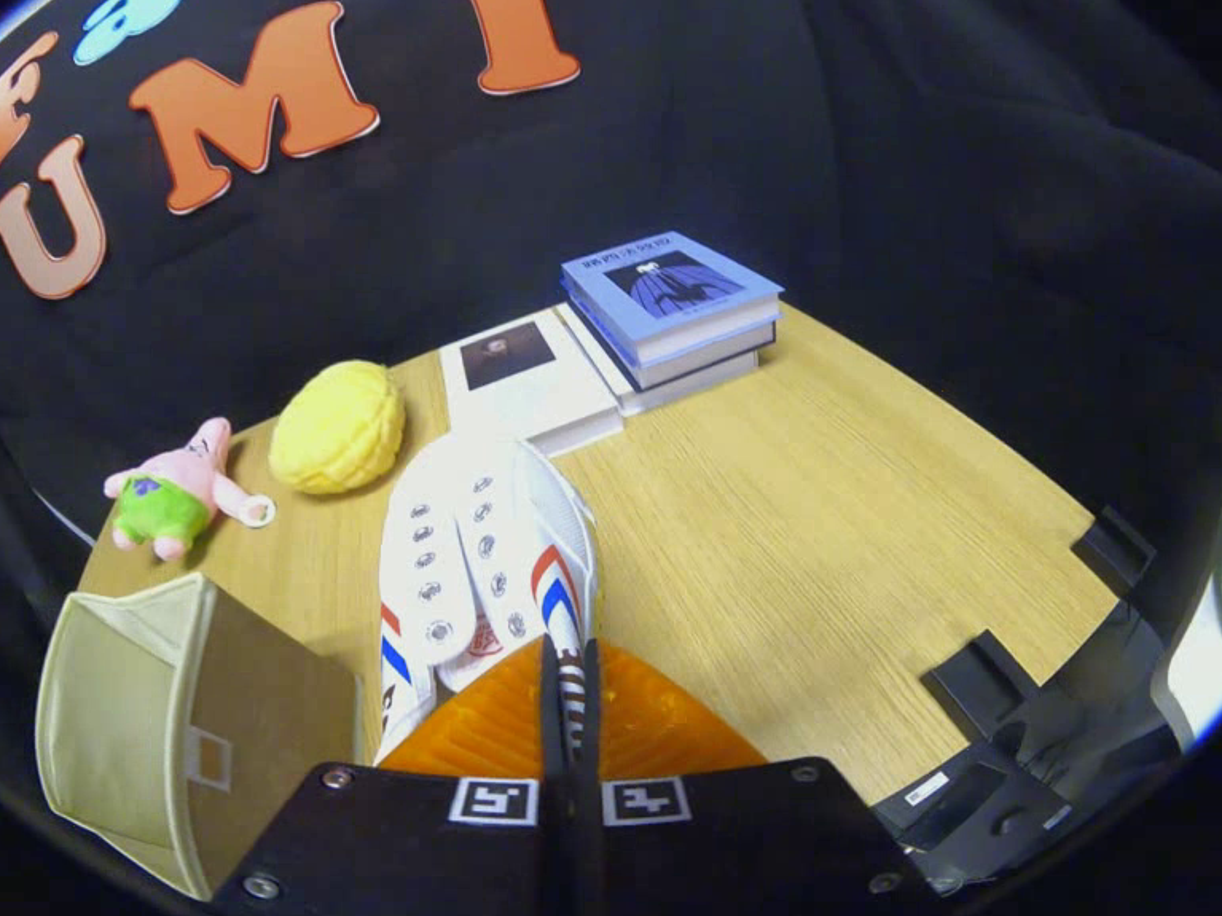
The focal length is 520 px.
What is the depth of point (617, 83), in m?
0.626
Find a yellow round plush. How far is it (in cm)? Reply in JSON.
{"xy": [336, 442], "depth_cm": 47.0}
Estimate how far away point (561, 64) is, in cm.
59.1
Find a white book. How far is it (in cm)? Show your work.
Pixel: (528, 391)
Edges: (449, 421), (592, 365)
Apparent size = √((592 - 449)² + (421 - 365)²) = 154 px
Physical size ≈ 16.1 cm
Distance from the camera = focal length · physical size / apparent size = 520 · 16.1 / 154 = 54.4 cm
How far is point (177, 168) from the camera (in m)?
0.513
